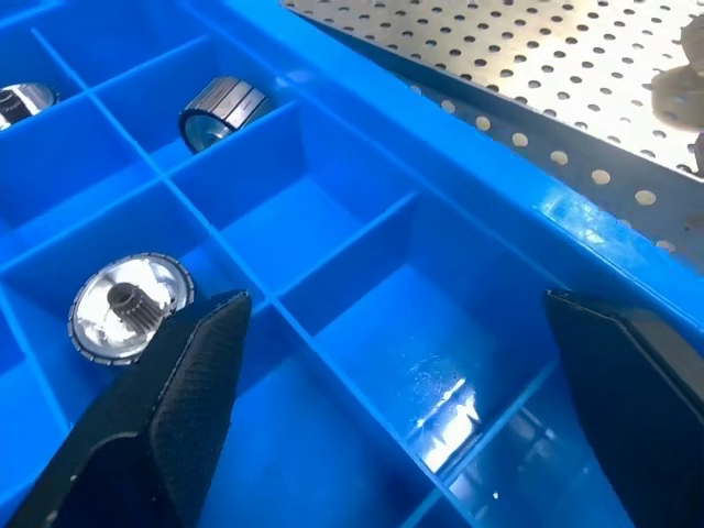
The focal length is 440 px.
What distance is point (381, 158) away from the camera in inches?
5.01

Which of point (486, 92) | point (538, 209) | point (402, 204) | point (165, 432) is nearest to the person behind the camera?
point (165, 432)

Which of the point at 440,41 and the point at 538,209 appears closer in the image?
the point at 538,209

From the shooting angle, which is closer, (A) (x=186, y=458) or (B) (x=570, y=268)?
(A) (x=186, y=458)

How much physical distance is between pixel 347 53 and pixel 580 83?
185 mm

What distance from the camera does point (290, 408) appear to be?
0.13 m

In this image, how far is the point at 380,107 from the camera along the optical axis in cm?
11.6

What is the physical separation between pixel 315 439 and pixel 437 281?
0.06m

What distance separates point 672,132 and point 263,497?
256mm

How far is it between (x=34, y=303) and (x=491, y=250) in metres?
0.13

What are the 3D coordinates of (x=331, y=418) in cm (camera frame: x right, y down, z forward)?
(-0.6, 4.5, 12.7)

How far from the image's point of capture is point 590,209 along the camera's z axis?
0.10 meters

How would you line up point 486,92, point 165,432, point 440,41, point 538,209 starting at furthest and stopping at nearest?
point 440,41
point 486,92
point 538,209
point 165,432

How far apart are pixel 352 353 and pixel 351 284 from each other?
0.02 meters

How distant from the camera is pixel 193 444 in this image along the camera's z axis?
0.07 metres

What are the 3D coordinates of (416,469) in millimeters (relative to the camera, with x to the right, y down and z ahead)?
(13, 42, 90)

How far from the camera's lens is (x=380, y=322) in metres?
0.14

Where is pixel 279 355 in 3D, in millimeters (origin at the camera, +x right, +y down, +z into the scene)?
(-22, 27, 132)

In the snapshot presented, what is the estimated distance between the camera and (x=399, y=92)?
0.12 meters

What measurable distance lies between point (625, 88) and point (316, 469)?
0.855 ft

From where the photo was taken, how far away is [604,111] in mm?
235

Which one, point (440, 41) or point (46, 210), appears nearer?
point (46, 210)

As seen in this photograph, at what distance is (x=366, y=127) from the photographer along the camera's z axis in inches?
4.91
